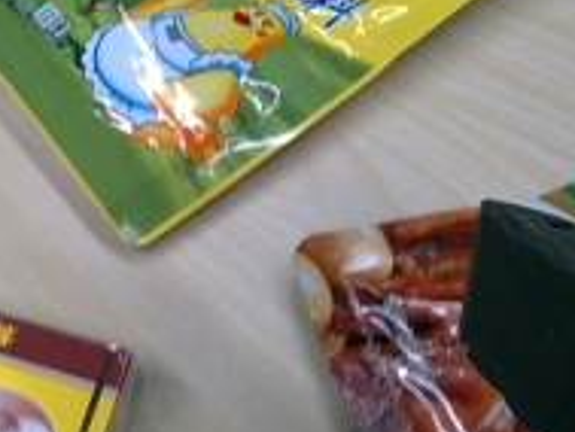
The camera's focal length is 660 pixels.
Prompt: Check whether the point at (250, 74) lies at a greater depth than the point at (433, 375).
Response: Yep

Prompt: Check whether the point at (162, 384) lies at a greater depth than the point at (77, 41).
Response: Nope

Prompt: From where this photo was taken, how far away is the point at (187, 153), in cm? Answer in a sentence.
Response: The point at (187, 153) sits about 20.4 cm away.

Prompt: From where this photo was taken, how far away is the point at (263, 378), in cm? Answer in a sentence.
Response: It's 18.8 cm away.

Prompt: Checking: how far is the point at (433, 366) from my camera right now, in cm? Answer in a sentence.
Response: The camera is 18.3 cm from the point at (433, 366).

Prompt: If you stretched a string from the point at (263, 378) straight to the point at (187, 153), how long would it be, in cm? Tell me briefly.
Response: Approximately 7.0 cm.

